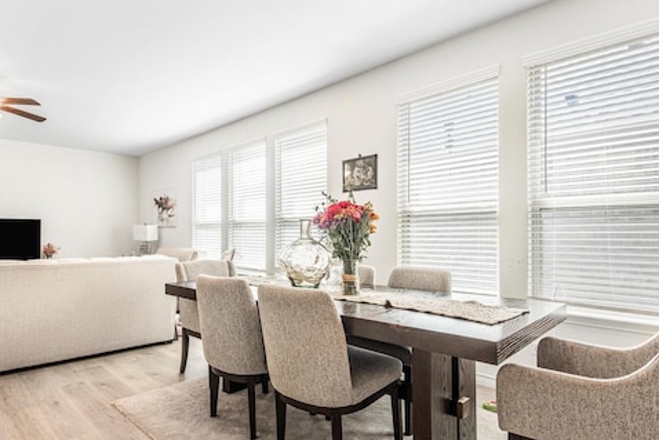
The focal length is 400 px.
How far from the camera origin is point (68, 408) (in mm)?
2398

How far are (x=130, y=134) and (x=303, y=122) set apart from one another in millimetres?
3115

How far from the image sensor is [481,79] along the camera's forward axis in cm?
321

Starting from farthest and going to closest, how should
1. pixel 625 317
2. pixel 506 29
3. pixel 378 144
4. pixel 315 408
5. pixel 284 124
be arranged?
pixel 284 124
pixel 378 144
pixel 506 29
pixel 625 317
pixel 315 408

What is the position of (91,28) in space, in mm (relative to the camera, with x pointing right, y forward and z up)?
(-1790, 2949, 1435)

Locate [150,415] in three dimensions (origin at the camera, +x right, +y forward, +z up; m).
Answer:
(-1.10, 2.33, -1.20)

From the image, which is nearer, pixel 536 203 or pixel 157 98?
pixel 536 203

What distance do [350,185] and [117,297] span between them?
242 cm

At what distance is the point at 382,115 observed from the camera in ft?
12.5

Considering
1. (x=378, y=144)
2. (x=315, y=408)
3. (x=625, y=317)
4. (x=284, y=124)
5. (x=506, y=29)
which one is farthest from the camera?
(x=284, y=124)

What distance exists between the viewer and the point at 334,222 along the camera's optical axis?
2352 mm

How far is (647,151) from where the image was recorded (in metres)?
2.55

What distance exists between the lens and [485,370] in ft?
10.1

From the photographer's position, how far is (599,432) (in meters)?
1.36

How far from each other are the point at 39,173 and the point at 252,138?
408 centimetres

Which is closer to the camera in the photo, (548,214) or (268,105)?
(548,214)

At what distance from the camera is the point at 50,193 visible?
6.55m

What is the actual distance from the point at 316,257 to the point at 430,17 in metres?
1.94

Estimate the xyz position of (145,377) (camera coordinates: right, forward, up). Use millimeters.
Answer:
(-1442, 2987, -1229)

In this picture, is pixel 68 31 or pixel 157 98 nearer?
pixel 68 31

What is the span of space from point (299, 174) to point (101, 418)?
121 inches

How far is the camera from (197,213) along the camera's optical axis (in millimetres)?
6248

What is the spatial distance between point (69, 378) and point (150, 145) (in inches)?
186
